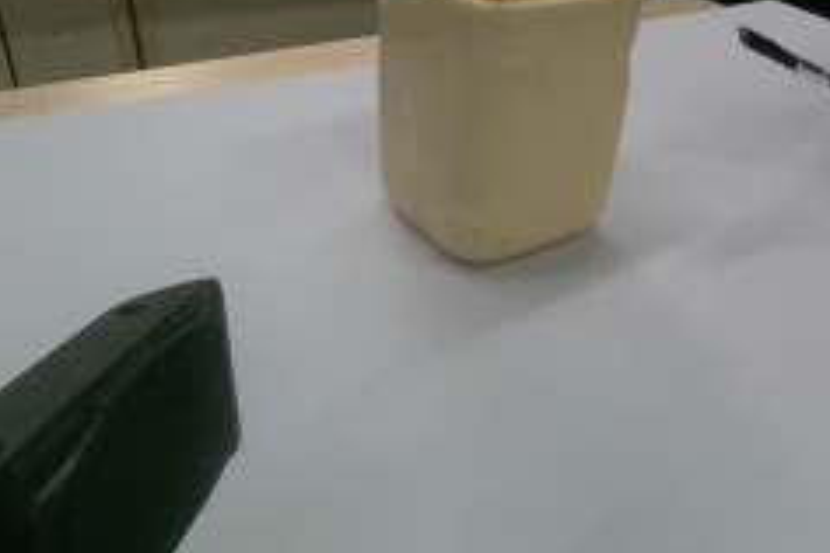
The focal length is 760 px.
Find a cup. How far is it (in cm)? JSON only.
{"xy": [502, 68], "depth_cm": 25.8}
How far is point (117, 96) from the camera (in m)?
0.464
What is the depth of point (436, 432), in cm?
23.9
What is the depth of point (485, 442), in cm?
23.7
